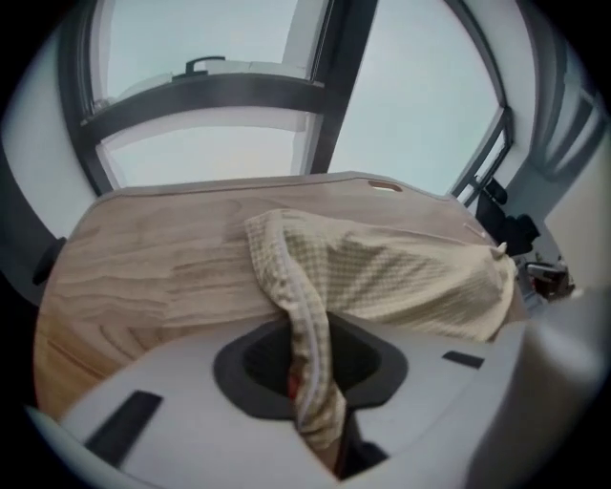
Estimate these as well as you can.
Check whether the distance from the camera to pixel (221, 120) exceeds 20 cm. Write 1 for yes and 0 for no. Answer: 1
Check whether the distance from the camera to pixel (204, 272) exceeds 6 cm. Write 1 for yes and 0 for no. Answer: 1
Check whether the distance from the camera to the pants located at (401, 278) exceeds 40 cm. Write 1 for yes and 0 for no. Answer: 0
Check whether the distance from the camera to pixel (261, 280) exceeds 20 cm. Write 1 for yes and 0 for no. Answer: 0
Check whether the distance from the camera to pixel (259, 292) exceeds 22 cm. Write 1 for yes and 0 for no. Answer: 0
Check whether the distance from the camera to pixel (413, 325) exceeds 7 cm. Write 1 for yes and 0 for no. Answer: 1
